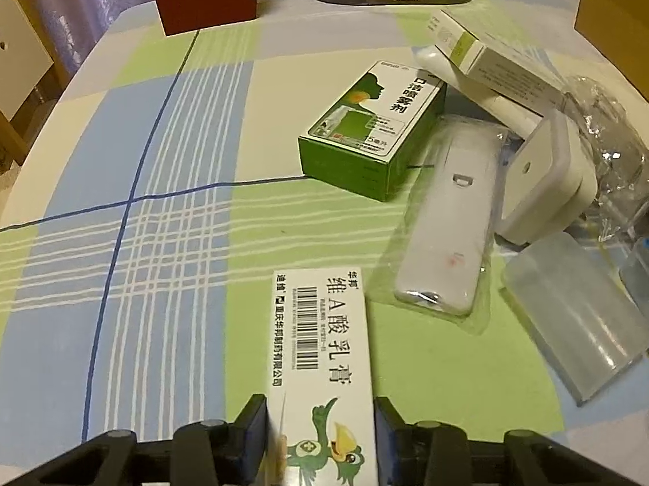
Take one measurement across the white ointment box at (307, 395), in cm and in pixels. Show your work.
Physical size ≈ 3.7 cm
Edge pixels: (266, 397), (372, 393)
Size in pixels = √((372 - 266)² + (397 - 393)²) = 106 px
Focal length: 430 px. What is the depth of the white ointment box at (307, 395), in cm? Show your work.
Distance from the camera = focal length · physical size / size in pixels = 430 · 3.7 / 106 = 15.0 cm
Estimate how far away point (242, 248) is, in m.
0.22
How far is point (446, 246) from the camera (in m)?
0.20
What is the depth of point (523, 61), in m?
0.23
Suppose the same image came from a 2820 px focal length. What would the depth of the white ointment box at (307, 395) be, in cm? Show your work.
Distance from the camera = focal length · physical size / size in pixels = 2820 · 3.7 / 106 = 98.4 cm
